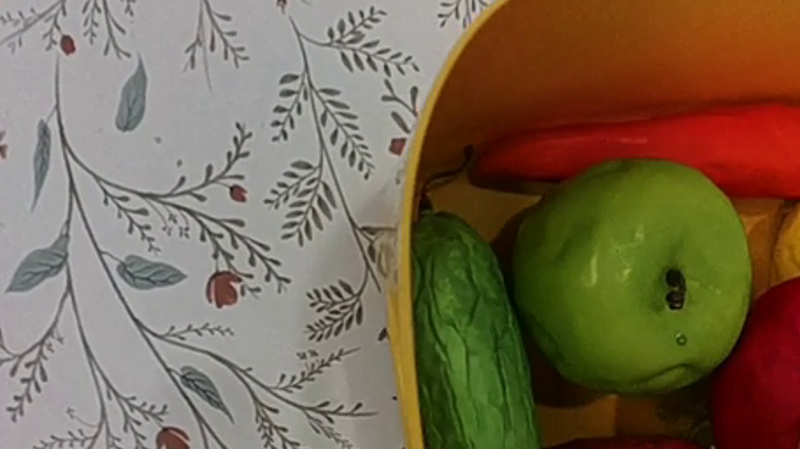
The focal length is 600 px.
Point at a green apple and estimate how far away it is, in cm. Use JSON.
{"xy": [630, 270], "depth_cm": 15.2}
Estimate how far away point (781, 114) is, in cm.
21.2
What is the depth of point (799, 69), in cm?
18.3
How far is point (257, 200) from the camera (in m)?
0.196
